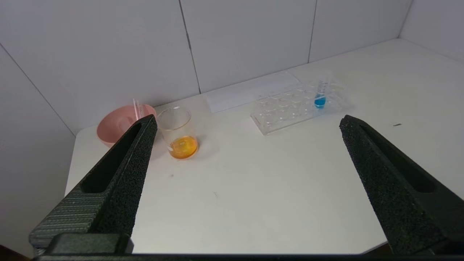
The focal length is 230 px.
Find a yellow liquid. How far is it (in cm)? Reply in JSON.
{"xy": [182, 147], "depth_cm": 55.6}
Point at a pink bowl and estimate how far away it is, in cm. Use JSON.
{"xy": [120, 120], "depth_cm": 62.9}
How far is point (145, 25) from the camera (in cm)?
57.8
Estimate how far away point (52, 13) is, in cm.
49.7
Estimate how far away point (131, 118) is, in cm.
64.3
